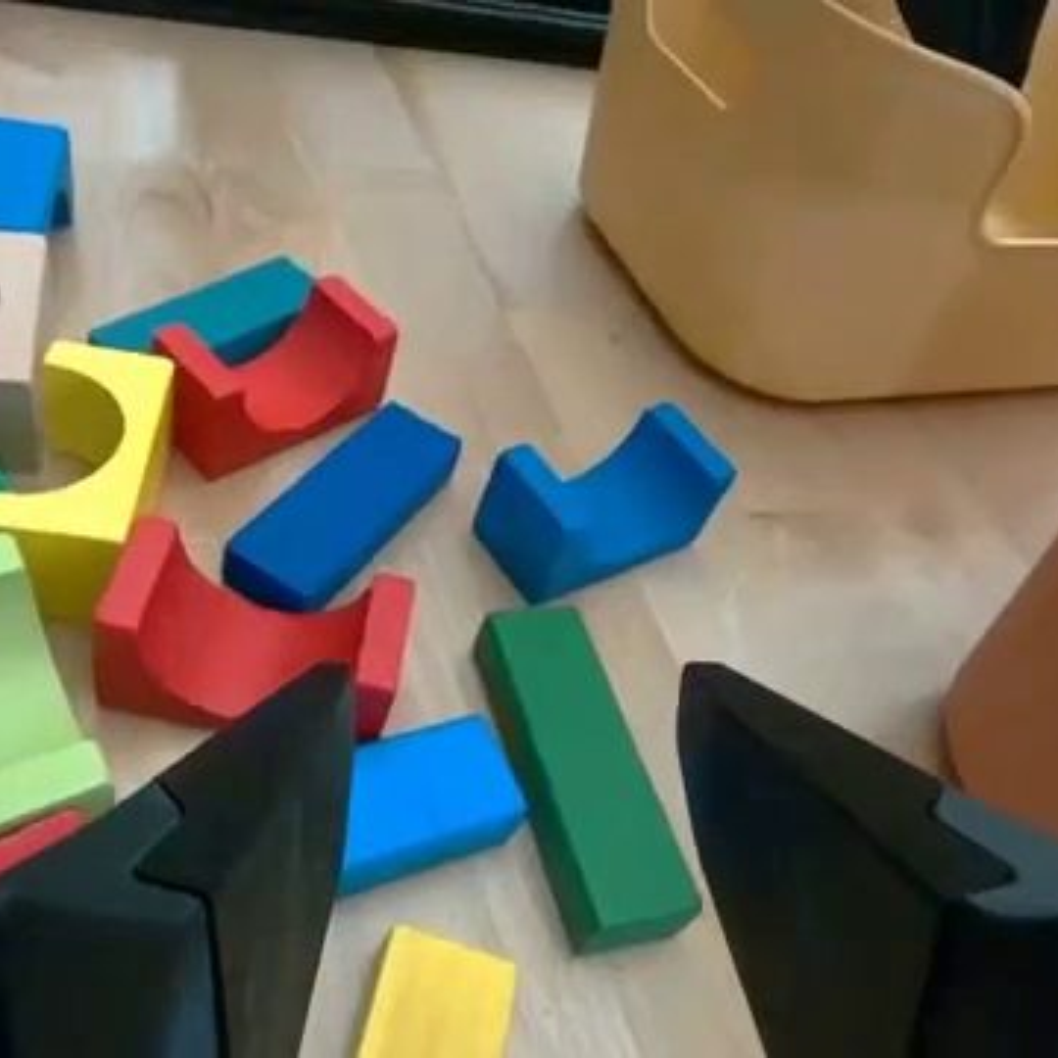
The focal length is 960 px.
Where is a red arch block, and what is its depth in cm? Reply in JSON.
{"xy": [201, 650], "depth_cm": 20.2}
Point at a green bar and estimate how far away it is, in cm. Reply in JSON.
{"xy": [618, 877], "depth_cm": 18.4}
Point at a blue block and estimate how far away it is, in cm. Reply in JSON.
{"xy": [312, 539], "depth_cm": 22.6}
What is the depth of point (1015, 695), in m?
0.209
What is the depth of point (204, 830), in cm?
6.7
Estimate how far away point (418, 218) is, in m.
0.359
